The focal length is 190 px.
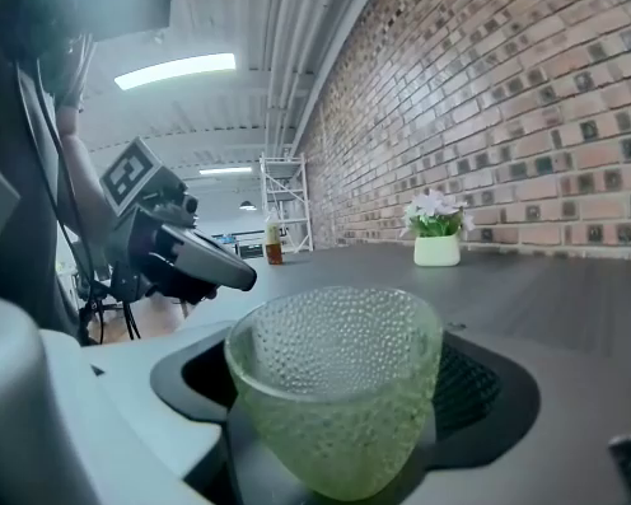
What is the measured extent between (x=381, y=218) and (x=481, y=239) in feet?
1.972

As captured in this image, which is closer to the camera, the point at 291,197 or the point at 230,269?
the point at 230,269

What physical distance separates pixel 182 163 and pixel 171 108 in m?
2.024

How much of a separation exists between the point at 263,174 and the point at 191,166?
3002 millimetres

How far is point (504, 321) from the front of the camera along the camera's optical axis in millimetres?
162

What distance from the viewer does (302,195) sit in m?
2.738

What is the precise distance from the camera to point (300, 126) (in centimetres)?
256.8

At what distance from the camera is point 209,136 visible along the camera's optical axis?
3.066 metres

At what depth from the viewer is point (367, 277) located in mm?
447

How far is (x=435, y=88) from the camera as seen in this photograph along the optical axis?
0.488m

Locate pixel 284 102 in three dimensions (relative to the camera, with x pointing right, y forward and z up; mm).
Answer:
(-438, 2002, 1885)

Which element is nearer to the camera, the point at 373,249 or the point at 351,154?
the point at 373,249

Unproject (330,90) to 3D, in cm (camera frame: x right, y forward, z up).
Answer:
(10.6, 139.7, 147.7)

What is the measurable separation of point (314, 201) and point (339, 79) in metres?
1.406

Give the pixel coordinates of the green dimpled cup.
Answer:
(333, 400)

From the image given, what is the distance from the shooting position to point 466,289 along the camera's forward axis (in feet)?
0.896

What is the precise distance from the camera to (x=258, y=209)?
461.9cm

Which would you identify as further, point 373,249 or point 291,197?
point 291,197
